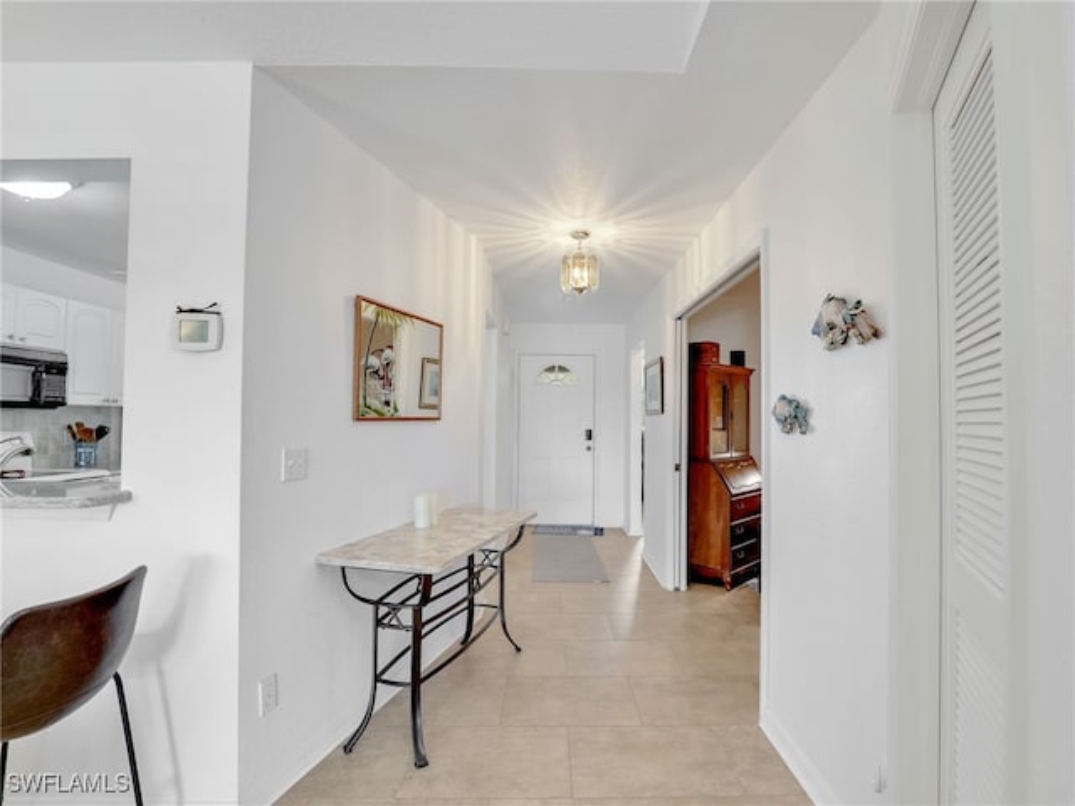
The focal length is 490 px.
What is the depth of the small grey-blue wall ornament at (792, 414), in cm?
181.2
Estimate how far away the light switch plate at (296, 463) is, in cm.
174.2
